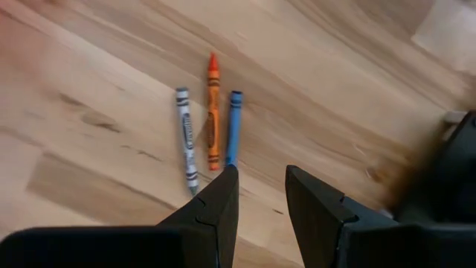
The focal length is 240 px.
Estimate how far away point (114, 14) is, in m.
0.175
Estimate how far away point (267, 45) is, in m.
0.188
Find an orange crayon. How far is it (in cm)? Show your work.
Position in the image: (213, 73)
Edges: (213, 53), (213, 170)
Size in the image = 170 - 53 = 117 px
Physical size ~ 9.4 cm
Depth = focal length * physical size / size in the image = 240 * 9.4 / 117 = 19.3 cm
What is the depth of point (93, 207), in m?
0.203
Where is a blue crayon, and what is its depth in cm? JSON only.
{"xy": [236, 95], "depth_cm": 19.1}
